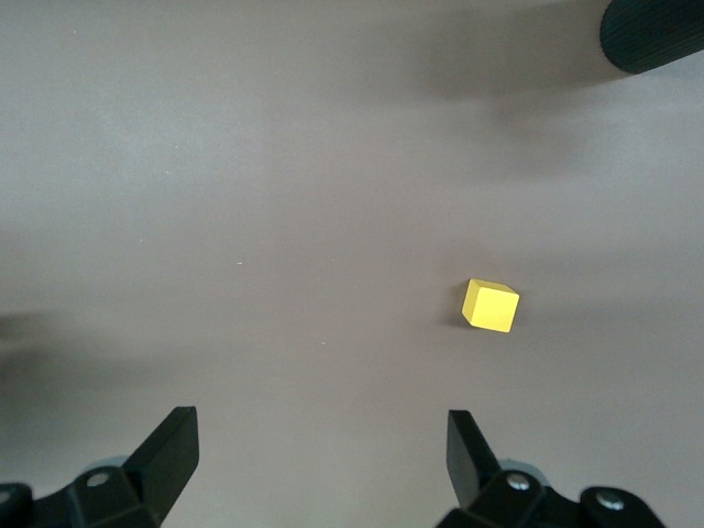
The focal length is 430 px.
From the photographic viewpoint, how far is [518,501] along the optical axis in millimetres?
98

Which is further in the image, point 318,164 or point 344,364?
point 344,364

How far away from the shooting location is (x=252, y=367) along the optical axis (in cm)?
58.8

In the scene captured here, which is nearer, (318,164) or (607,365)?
(318,164)

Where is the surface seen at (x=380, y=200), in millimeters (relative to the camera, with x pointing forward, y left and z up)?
(537, -32, 82)

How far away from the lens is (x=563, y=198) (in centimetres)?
53.3

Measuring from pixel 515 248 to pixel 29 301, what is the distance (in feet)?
2.148

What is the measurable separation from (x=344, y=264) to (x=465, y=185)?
0.183 m

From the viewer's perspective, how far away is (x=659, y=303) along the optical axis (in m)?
0.558

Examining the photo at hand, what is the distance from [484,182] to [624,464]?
1.506 feet

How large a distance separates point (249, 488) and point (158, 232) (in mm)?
396

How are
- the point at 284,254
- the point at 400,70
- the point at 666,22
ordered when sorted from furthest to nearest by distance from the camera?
the point at 284,254
the point at 400,70
the point at 666,22

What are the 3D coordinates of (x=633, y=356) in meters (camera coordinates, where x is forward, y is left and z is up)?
(0.574, -0.379, -0.124)

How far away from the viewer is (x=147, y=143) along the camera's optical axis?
0.528 m

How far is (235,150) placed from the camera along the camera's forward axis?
1.730 ft

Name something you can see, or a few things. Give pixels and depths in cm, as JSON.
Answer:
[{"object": "block", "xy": [490, 305], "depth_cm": 51.1}]

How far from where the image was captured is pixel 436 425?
60.1cm

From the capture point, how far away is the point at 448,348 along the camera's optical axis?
1.892 feet
